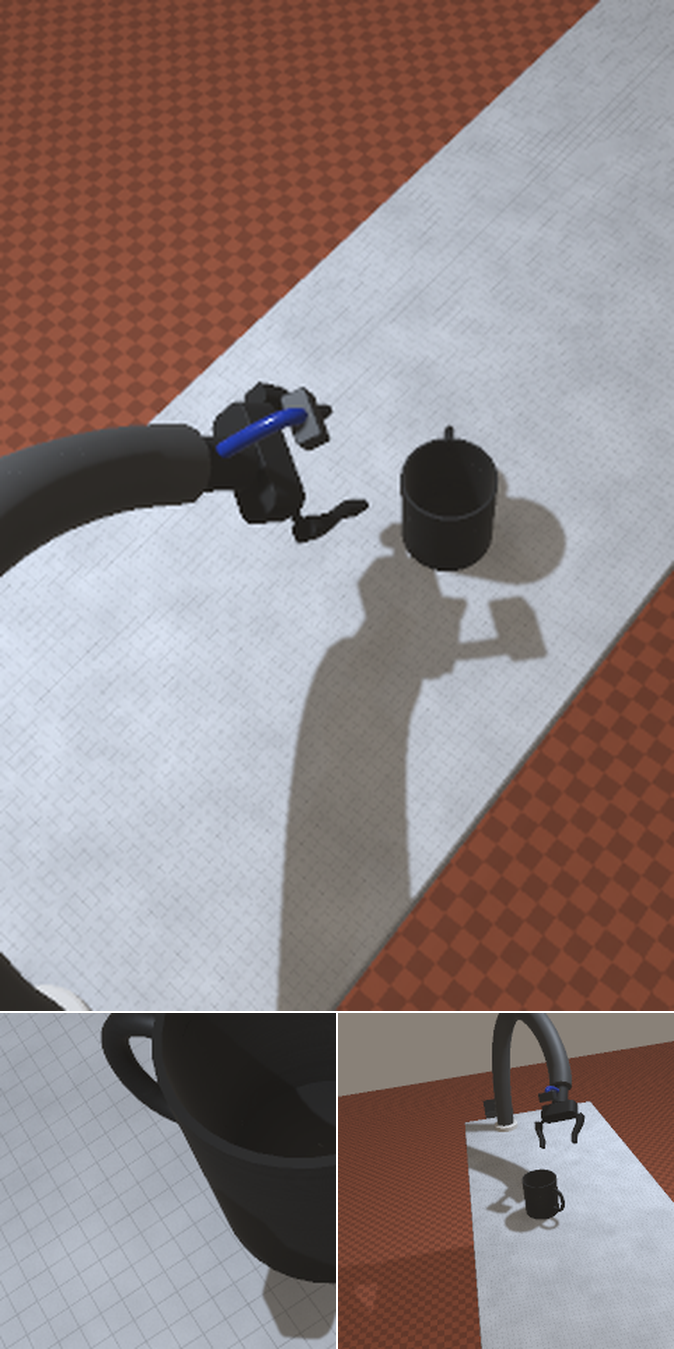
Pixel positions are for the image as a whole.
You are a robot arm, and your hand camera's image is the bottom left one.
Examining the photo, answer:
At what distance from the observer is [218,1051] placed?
0.252 meters

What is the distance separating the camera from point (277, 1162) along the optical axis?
17.9cm

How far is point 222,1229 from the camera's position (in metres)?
0.286

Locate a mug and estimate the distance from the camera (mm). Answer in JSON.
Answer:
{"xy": [317, 1081], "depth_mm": 298}

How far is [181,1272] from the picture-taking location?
11.12 inches

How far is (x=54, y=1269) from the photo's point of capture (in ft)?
0.980
